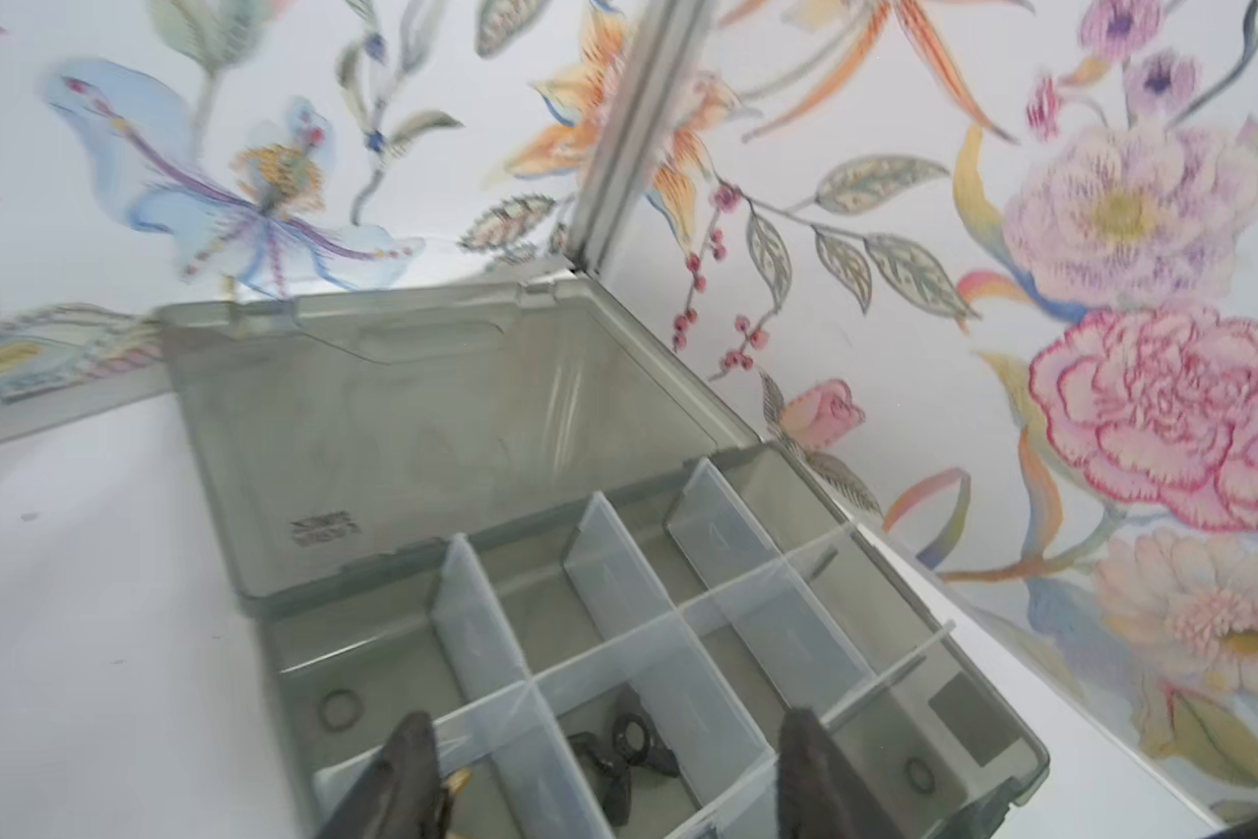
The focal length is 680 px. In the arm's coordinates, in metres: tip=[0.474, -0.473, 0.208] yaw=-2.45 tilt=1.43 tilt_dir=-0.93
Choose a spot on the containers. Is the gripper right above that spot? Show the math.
Containers: at (606, 559)
Where the gripper would land: below the picture
Offset right in the picture: about 0.053 m
Offset up in the picture: about 0.160 m
Picture right, in the arm's axes = (cos(yaw), sin(yaw)) = (cos(-2.45), sin(-2.45)) = (-0.770, -0.638)
Picture up, in the arm's axes = (-sin(yaw), cos(yaw)) = (0.638, -0.770)
Move = offset right * picture right + offset up * picture up = 0.053 * (-0.770, -0.638) + 0.160 * (0.638, -0.770) = (0.061, -0.157) m
Target = tip + move = (0.474, -0.473) + (0.061, -0.157) = (0.535, -0.630) m
Length of the move = sqrt(0.061^2 + (-0.157)^2) = 0.168 m
Lined up (within 0.02 m)? 0.168 >= 0.02, so no
